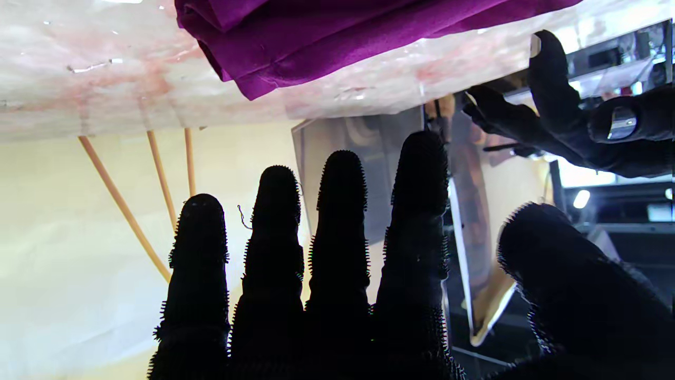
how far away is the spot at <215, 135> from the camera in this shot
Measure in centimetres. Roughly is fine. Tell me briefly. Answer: The estimated depth of the spot at <215, 135> from the camera is 60 centimetres.
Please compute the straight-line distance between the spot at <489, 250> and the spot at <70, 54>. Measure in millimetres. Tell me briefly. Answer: The spot at <489, 250> and the spot at <70, 54> are 1905 millimetres apart.
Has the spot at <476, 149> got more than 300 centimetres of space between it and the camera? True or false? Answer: False
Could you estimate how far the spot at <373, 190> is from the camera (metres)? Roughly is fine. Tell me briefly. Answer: The spot at <373, 190> is at a depth of 0.91 metres.
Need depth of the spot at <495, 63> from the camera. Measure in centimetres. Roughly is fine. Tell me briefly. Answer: From the viewpoint of this photo, the spot at <495, 63> is 52 centimetres away.
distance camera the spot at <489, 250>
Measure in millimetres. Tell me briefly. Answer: The camera sees the spot at <489, 250> at a depth of 1692 millimetres.
